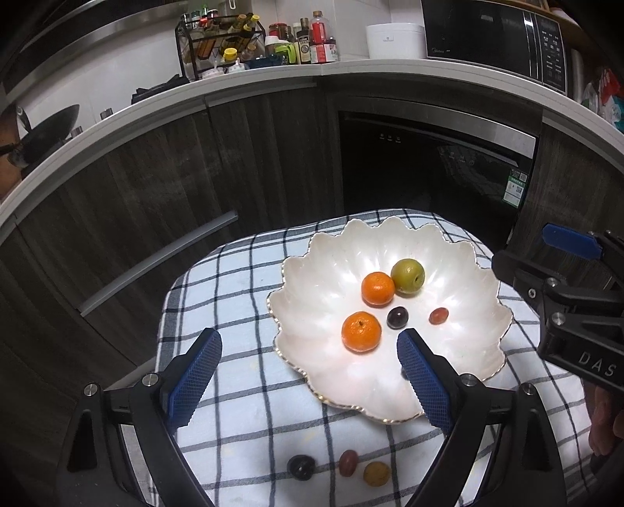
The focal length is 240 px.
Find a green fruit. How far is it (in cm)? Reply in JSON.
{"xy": [408, 276], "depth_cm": 29.0}
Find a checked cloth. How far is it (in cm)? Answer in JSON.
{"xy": [242, 296], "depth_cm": 35.1}
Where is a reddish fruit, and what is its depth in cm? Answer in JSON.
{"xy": [348, 462], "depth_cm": 16.6}
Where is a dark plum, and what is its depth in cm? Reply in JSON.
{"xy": [300, 467], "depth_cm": 16.2}
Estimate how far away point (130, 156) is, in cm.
39.5
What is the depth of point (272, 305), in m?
0.256
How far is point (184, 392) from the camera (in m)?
0.067
